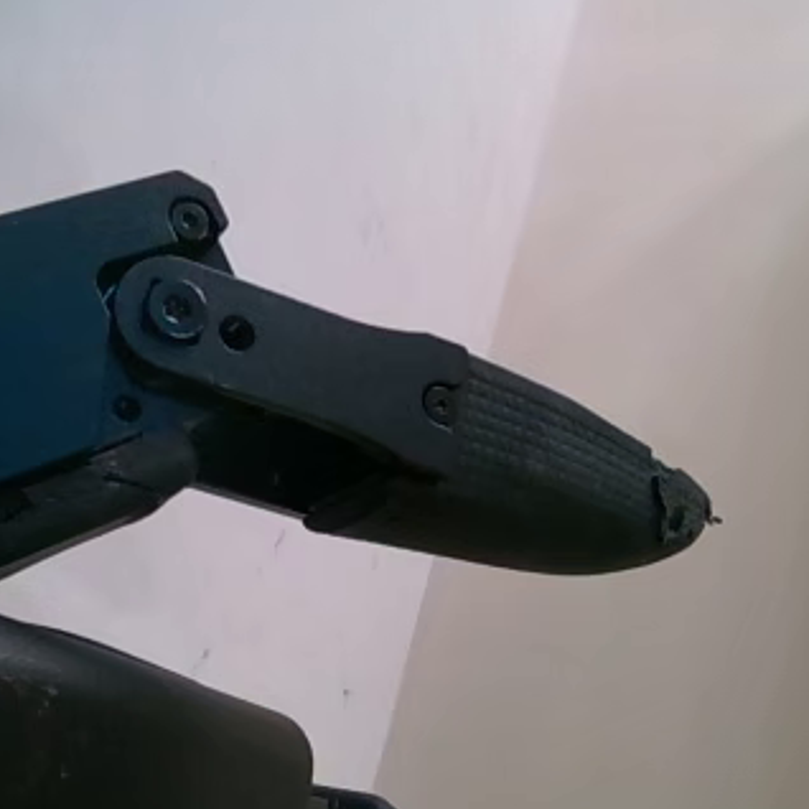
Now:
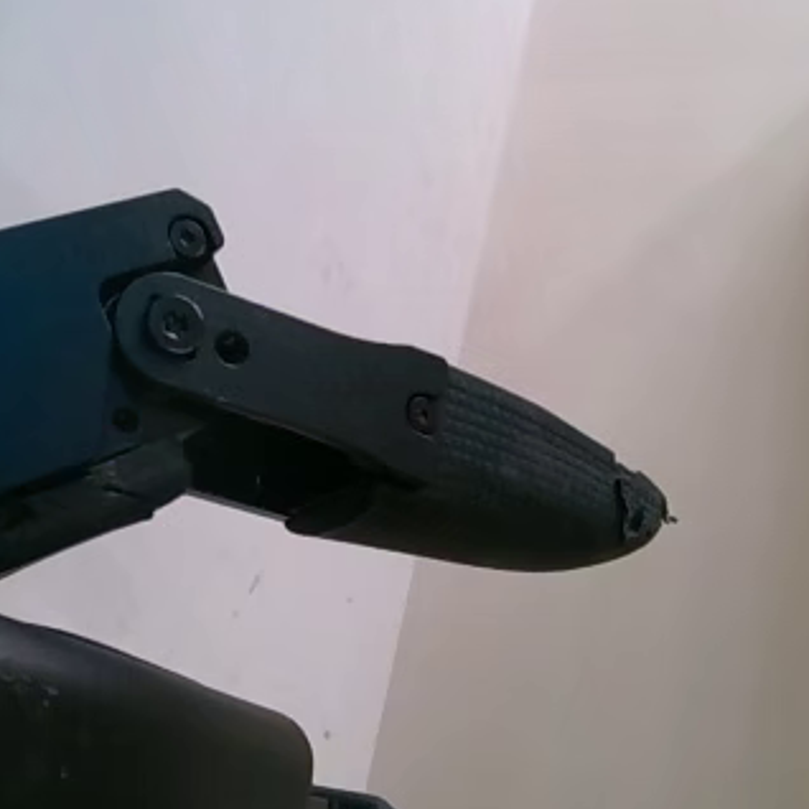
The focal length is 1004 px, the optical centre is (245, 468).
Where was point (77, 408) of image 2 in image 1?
moved
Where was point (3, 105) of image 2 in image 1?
[40, 46]
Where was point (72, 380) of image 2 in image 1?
moved
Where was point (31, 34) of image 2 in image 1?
out of view
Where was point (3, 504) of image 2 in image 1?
on the gripper
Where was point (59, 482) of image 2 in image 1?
on the gripper
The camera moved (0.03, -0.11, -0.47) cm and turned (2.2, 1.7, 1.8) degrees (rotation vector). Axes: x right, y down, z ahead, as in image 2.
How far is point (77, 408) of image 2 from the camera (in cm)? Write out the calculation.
Match in image 1: it moved, so can't triangulate
Estimated depth ≈ 8.4 cm
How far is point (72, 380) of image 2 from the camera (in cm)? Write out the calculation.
Match in image 1: it moved, so can't triangulate
Estimated depth ≈ 8.4 cm
